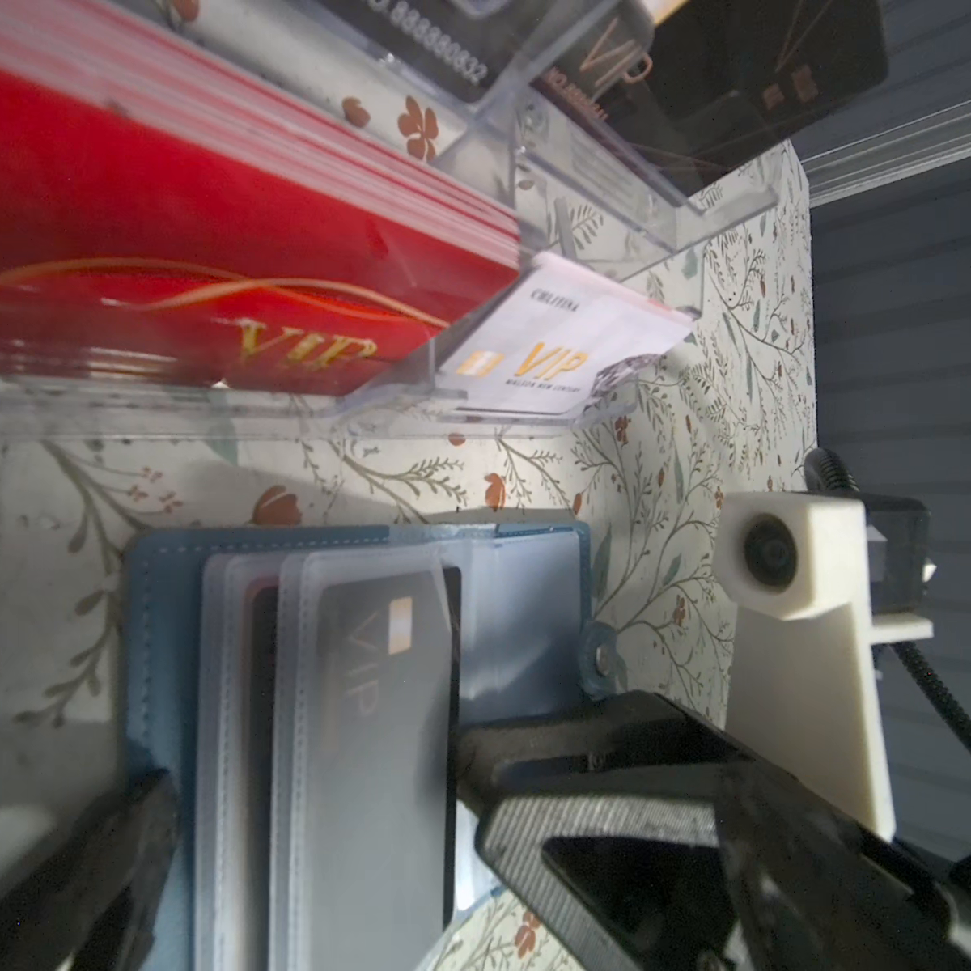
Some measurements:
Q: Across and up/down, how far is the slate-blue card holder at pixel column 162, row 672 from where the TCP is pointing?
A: Left: 1.9 inches / up: 0.6 inches.
